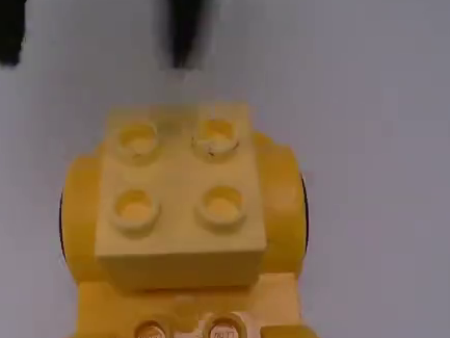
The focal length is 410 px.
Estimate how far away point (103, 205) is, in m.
0.078
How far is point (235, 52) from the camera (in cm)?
14.9
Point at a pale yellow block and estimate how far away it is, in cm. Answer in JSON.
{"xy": [157, 241], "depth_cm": 7.5}
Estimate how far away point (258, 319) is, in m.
0.088
